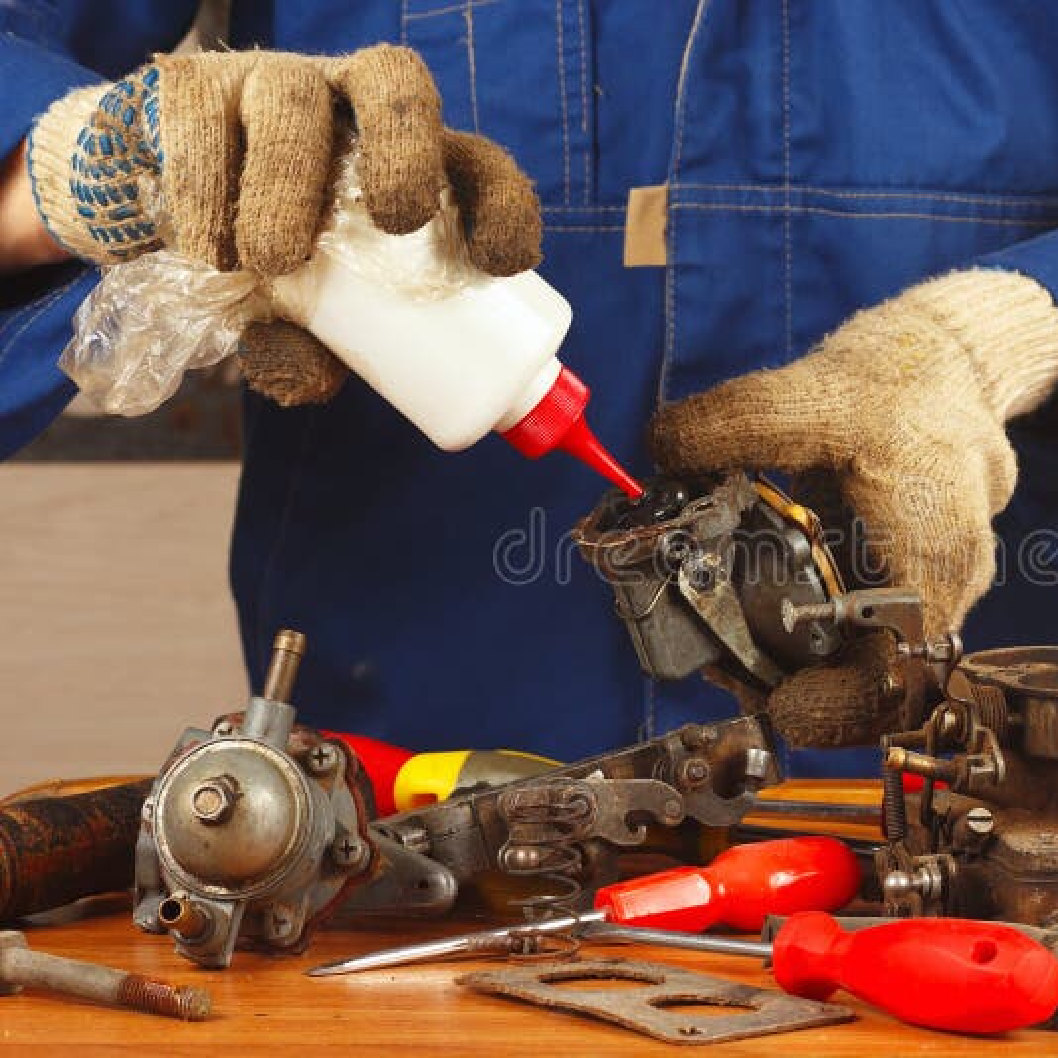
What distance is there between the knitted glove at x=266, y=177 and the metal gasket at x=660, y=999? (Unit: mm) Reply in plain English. Estimated: 286 millimetres.
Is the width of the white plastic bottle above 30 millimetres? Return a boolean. True
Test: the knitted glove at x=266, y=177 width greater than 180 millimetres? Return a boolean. False
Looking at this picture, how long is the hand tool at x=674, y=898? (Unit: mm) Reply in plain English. close to 170 millimetres
